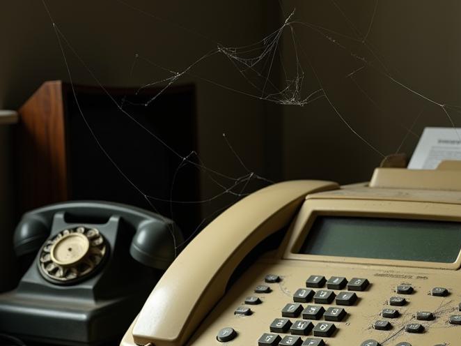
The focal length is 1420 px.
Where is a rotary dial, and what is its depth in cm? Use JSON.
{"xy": [72, 255], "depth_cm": 143.8}
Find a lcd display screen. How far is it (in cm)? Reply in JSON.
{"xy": [386, 238], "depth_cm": 121.0}
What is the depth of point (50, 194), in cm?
157.8
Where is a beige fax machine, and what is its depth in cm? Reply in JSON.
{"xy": [398, 294], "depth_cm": 113.8}
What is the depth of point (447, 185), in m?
1.32
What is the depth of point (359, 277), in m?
1.17
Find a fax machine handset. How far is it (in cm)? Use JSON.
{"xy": [214, 261], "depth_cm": 119.5}
